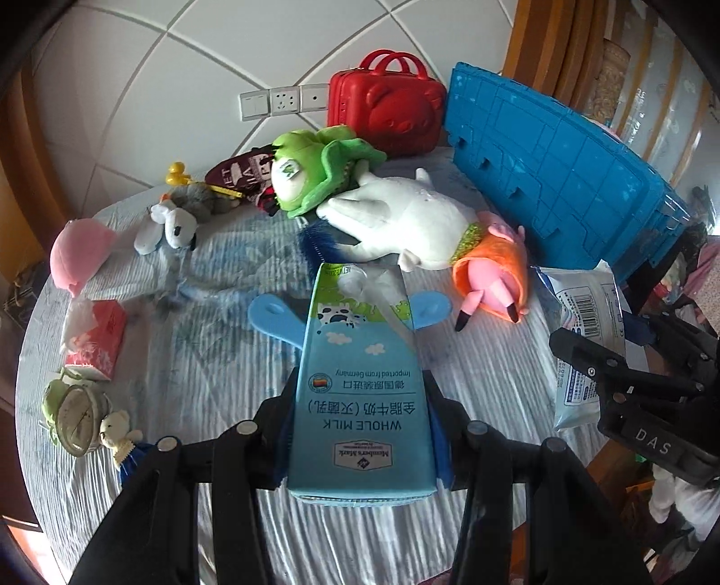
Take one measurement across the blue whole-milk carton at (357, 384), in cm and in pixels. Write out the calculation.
Physical size ~ 4.8 cm
Edges: (297, 385), (423, 384)
Size in the image = sqrt((423 - 297)**2 + (385 - 384)**2) = 126 px
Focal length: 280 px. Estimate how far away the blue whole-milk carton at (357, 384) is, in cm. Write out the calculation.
Distance from the camera = focal length * physical size / size in the image = 280 * 4.8 / 126 = 10.7 cm
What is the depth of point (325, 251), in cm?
41.3
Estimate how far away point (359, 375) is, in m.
0.10
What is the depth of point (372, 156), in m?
0.45
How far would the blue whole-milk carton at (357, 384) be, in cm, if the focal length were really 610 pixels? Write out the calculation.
Distance from the camera = focal length * physical size / size in the image = 610 * 4.8 / 126 = 23.2 cm
